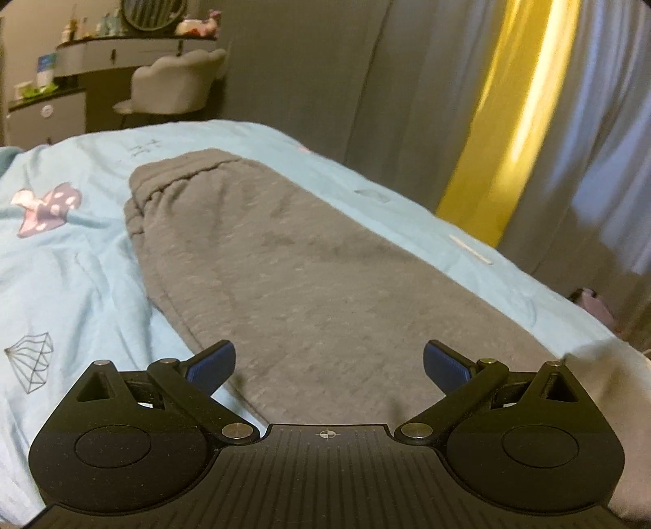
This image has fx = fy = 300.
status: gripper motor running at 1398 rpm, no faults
1. How far does the small white strip at pixel (471, 250) lie from the point of view of this shot? Report lengths in centimeters. Answer in a sentence.
That's 38 cm.
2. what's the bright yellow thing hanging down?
a curtain panel
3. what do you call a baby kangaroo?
a baby kangaroo is called a joey.
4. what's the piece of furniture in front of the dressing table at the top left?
it's a pale chair with a scalloped back.
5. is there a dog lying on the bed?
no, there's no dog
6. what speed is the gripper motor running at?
1398 rpm
7. Identify whichever of the light blue bed sheet at pixel (68, 276) and the point at (278, 96) lies farther from the camera. Answer in a sentence.
The point at (278, 96), it's more distant.
